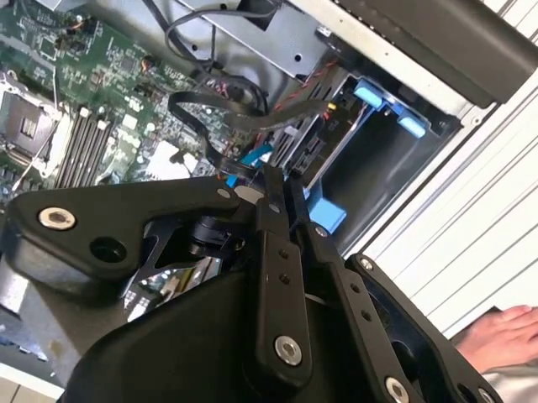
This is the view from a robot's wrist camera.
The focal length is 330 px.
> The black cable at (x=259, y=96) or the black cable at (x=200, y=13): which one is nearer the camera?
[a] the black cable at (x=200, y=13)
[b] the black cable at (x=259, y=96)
a
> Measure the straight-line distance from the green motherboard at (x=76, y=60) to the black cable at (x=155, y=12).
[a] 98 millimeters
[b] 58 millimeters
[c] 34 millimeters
a
